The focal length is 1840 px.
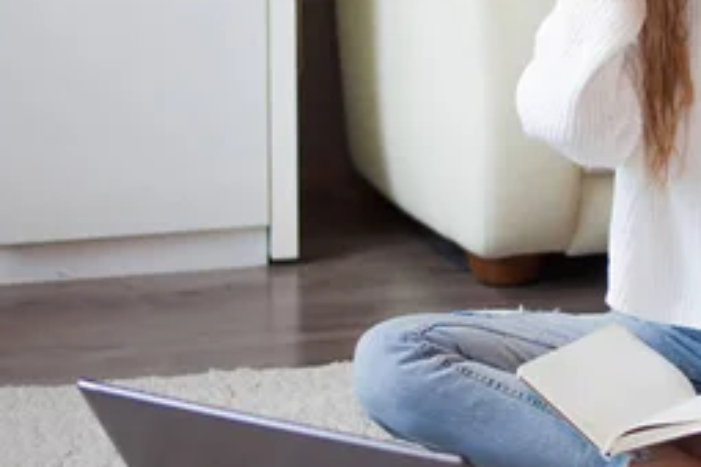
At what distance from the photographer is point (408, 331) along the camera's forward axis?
6.02 feet

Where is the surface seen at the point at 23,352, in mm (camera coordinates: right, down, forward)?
(-434, 158, 2513)

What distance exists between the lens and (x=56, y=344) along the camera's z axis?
2554 mm

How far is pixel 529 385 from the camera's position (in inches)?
70.6

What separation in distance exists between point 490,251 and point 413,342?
0.93m

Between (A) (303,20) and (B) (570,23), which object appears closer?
(B) (570,23)

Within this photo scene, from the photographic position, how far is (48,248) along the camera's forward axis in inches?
116

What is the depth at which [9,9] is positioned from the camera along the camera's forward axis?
2.84 metres

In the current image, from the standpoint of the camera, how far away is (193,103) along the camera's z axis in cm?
293

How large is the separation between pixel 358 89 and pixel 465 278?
532mm

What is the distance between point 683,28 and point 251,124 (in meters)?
1.29

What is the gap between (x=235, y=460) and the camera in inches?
57.9

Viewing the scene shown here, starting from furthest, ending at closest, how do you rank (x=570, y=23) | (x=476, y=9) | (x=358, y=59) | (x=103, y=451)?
(x=358, y=59) > (x=476, y=9) > (x=103, y=451) > (x=570, y=23)

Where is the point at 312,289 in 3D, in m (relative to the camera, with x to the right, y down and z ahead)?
(-0.06, 0.09, 2.84)

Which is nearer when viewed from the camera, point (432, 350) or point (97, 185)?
point (432, 350)

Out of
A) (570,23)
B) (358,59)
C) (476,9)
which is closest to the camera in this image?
(570,23)

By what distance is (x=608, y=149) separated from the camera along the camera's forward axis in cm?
175

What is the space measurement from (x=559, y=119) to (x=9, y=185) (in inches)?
53.6

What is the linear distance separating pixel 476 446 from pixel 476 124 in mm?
966

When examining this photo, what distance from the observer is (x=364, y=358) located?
72.8 inches

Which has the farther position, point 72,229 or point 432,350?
point 72,229

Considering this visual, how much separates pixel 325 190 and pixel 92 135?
2.55ft

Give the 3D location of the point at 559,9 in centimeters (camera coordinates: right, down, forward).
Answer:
(20, -21, 174)
